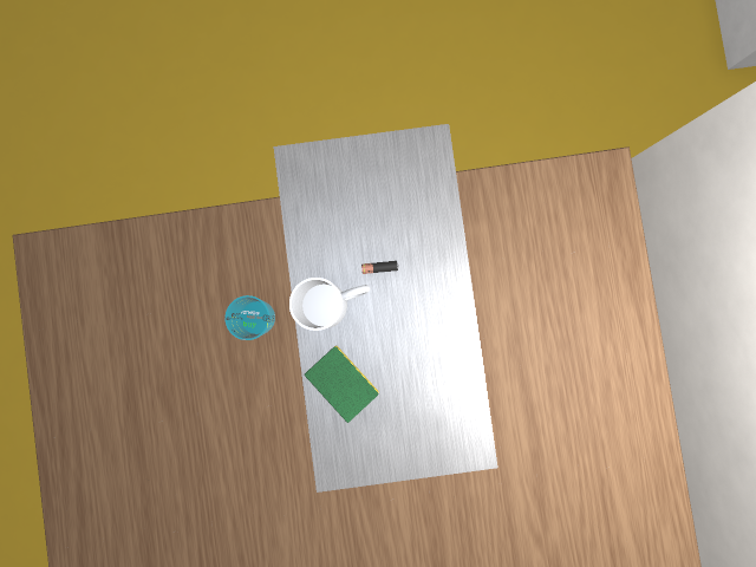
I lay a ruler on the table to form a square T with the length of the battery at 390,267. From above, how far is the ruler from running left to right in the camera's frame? 85 degrees.
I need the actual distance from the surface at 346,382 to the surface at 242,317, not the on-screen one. 6.8 inches.
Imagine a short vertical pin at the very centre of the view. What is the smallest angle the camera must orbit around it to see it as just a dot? 3 degrees.
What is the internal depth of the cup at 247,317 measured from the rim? 2.3 inches.
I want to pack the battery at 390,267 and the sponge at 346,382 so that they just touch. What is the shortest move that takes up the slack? 4.2 inches.
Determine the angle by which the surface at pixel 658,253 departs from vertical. 0 degrees.
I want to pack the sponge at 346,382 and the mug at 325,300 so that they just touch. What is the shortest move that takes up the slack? 1.0 inches.
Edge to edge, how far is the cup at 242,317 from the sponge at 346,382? 3.0 inches.
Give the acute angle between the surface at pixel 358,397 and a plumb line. 90 degrees.
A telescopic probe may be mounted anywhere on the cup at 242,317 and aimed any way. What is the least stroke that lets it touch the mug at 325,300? 1.3 inches.
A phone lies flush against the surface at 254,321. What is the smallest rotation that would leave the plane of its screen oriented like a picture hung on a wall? 90 degrees.
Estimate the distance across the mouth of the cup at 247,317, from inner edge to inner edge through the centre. 2.1 inches.
